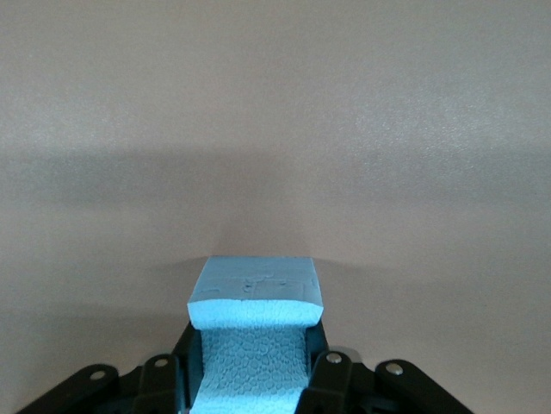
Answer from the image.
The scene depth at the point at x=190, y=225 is 19.1 centimetres.
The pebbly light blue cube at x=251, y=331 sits 13.8 centimetres from the camera.
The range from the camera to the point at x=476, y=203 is 18.9 centimetres.
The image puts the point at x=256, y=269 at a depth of 16.6 centimetres.
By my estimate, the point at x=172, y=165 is 18.5 centimetres from the camera.
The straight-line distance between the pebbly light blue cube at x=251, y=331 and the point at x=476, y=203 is 14.5 centimetres.
